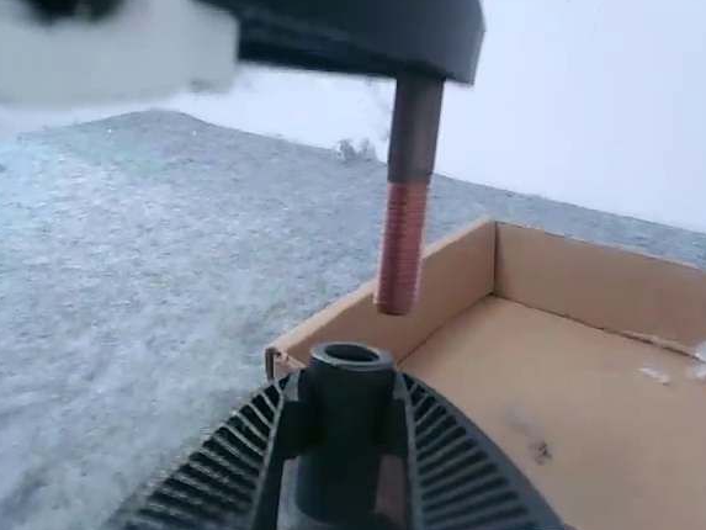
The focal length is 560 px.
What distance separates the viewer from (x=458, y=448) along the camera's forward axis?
0.093m

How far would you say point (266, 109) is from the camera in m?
0.521

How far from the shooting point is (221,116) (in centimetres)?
55.9

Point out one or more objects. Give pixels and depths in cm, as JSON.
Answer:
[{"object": "black sleeve", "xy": [343, 454], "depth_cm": 11.4}]

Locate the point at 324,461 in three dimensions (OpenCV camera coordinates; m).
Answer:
(-0.006, 0.040, 0.114)

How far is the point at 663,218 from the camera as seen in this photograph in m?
0.372

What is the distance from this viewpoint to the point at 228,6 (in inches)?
2.22

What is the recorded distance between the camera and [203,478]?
8.7cm

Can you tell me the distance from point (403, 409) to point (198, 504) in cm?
4.1

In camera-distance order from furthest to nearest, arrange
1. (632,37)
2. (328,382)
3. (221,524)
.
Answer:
(632,37) > (328,382) > (221,524)

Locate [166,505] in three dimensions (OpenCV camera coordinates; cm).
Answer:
(-2.7, 3.4, 8.0)

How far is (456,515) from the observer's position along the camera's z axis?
3.11 inches

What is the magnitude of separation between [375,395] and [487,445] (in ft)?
0.088

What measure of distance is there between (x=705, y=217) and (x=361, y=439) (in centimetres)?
34.0

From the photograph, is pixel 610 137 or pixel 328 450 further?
pixel 610 137

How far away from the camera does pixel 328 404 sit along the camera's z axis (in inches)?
4.40

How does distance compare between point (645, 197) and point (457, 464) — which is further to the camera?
point (645, 197)

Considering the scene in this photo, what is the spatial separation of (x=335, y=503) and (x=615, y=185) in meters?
0.339
